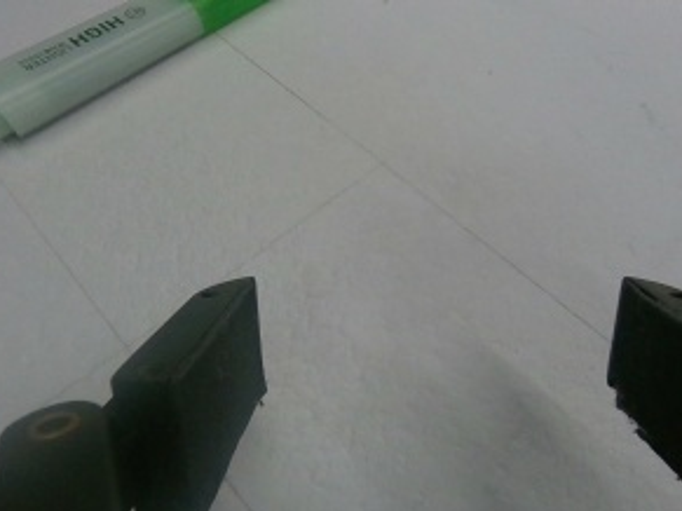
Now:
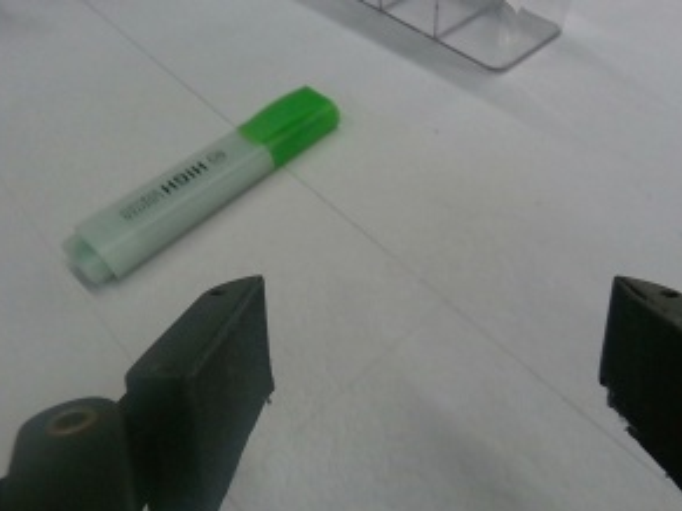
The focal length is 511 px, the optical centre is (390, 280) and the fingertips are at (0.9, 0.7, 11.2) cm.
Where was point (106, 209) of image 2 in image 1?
[4, 60]
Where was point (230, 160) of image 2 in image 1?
[151, 16]
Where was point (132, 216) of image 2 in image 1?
[34, 68]
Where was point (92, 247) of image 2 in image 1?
out of view
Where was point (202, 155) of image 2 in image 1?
[119, 11]
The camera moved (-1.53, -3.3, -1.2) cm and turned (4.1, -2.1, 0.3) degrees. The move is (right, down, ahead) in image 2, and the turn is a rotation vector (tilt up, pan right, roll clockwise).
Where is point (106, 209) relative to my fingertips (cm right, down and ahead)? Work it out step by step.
Same point in image 1: (4, 60)
Lens distortion: small
Corrected for the turn = (4, 60) rotated by (-4.1, 2.1, -0.3) degrees = (41, 109)
Shift in y = 109 - 209 = -100 px
Pixels from centre = 109 - 280 = -171 px
Depth = (focal length · move down - pixels from centre · move ahead) / shift = (511 · (-3.3) - (-171) · (-1.2)) / (-100) = (-1686.3 - 205.2) / (-100) = -1891.5 / (-100) = 18.9 cm
Right of the camera = (x - centre x) · depth / focal length = (106 - 390) · 18.9 / 511 = -10.5 cm
Down from the camera = (y - centre y) · depth / focal length = (209 - 280) · 18.9 / 511 = -2.6 cm
Offset = (right, down, depth) - fingertips = (-10.5, -2.6, 18.9) - (0.9, 0.7, 11.2) = (-11.4, -3.3, 7.7) cm
Would closing now pinch that exact spot? no
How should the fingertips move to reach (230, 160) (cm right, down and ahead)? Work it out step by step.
Same point in image 1: (151, 16)
Lens distortion: small
Corrected for the turn = (151, 16) rotated by (-4.1, 2.1, -0.3) degrees = (180, 66)
Shift in y = 66 - 160 = -94 px
Pixels from centre = 66 - 280 = -214 px
Depth = (focal length · move down - pixels from centre · move ahead) / shift = (511 · (-3.3) - (-214) · (-1.2)) / (-94) = (-1686.3 - 256.8) / (-94) = -1943.1 / (-94) = 20.7 cm
Right of the camera = (x - centre x) · depth / focal length = (230 - 390) · 20.7 / 511 = -6.5 cm
Down from the camera = (y - centre y) · depth / focal length = (160 - 280) · 20.7 / 511 = -4.9 cm
Offset = (right, down, depth) - fingertips = (-6.5, -4.9, 20.7) - (0.9, 0.7, 11.2) = (-7.4, -5.6, 9.5) cm
Would closing now pinch that exact spot? no
